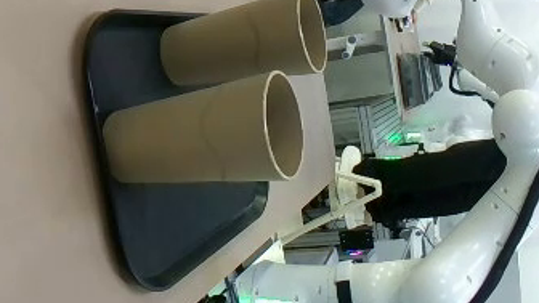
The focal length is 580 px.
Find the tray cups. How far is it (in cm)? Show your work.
Pixel: (239, 44)
Endpoints: (160, 51), (324, 28)
Apparent size = √((324 − 160)² + (51 − 28)²) = 166 px
Physical size ≈ 16.5 cm
Depth = focal length × physical size ÷ apparent size = 580 × 16.5 ÷ 166 = 57.7 cm
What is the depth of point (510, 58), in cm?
104.8
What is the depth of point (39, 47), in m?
0.411
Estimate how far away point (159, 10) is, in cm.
59.4
